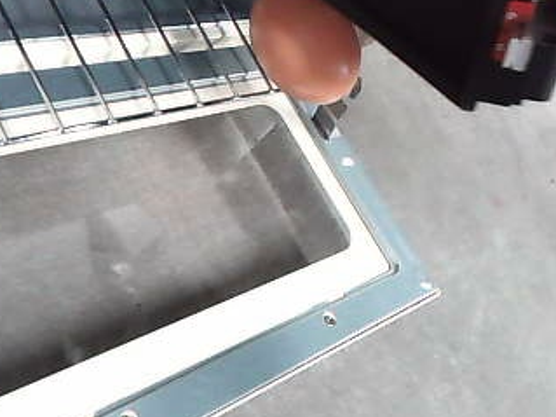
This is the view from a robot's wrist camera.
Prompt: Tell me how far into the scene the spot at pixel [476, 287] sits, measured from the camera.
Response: 20.8 in

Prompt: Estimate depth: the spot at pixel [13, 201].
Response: 13.5 in

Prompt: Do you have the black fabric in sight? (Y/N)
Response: N

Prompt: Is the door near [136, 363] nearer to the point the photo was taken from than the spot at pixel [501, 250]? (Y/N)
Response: Y

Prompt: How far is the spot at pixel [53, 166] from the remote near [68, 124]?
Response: not visible

